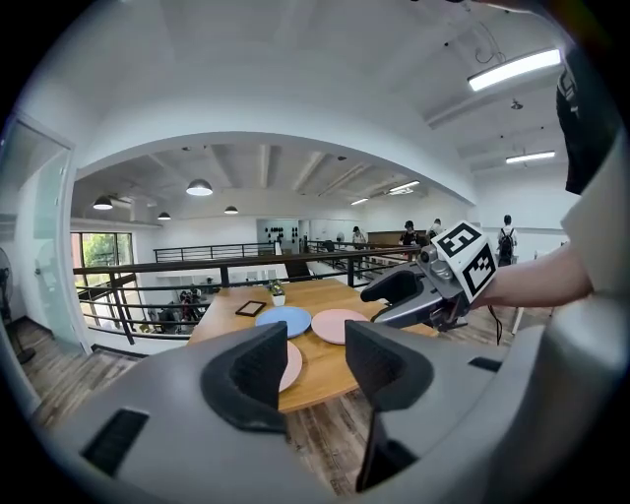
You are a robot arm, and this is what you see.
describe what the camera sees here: A fisheye view past two gripper jaws shows a wooden table with plates and a small potted plant, beside a dark railing in a large white room, with people in the background.
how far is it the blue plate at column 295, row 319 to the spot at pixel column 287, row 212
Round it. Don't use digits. five hundred fifty-three centimetres
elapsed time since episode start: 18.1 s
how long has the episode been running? It has been running for 18.1 s.
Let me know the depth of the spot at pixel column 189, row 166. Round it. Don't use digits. two hundred ninety-seven centimetres
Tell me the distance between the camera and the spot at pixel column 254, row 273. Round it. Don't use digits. five hundred two centimetres
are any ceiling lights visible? Yes, several.
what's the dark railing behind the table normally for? It keeps people from falling over the edge.
